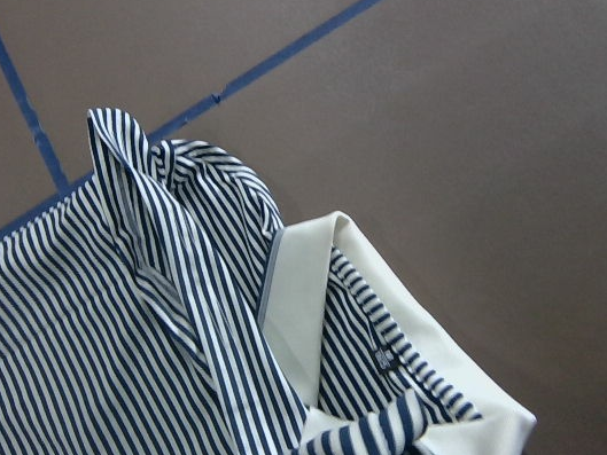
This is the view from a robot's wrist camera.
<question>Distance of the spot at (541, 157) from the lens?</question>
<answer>Maybe 32.4 cm.</answer>
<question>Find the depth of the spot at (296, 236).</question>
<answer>About 32.4 cm.</answer>
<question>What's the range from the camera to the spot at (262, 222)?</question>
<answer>The spot at (262, 222) sits about 33.3 cm away.</answer>
